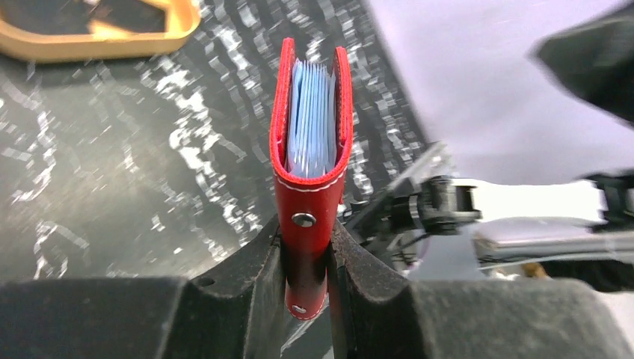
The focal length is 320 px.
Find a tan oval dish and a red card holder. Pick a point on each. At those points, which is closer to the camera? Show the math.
Tan oval dish: at (111, 43), depth ≈ 30.7 cm
Red card holder: at (306, 196), depth ≈ 8.3 cm
Compare the depths: 8.3 < 30.7
Answer: red card holder
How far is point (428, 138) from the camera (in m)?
0.736
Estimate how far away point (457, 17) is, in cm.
62.9
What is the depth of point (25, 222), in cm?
26.3
